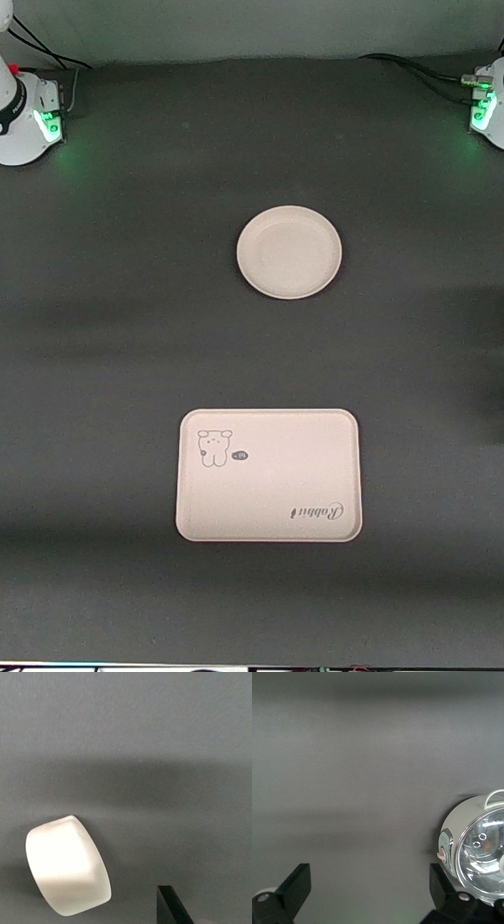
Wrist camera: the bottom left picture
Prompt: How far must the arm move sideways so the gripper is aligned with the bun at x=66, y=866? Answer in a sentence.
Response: Compared with the fingertips, the bun at x=66, y=866 sits off to the side by 0.003 m left.

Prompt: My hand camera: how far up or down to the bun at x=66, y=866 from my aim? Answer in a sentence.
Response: The gripper's vertical error to the bun at x=66, y=866, expressed in its own frame, is 0.020 m up.

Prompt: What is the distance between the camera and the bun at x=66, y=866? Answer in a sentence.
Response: In camera coordinates, the bun at x=66, y=866 has a depth of 0.170 m.

